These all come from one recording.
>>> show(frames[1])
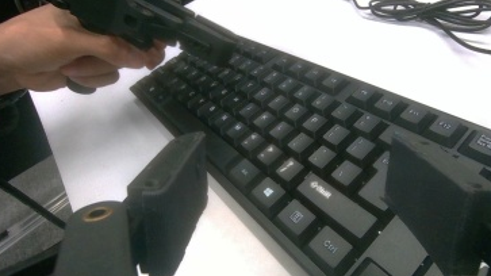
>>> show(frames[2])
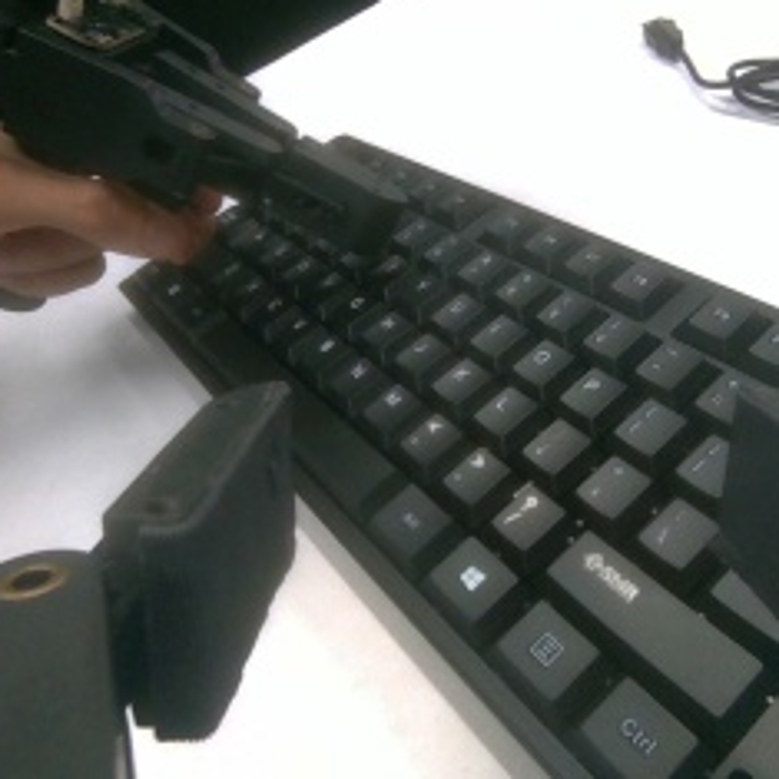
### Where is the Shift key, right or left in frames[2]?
right

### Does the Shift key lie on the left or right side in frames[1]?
right

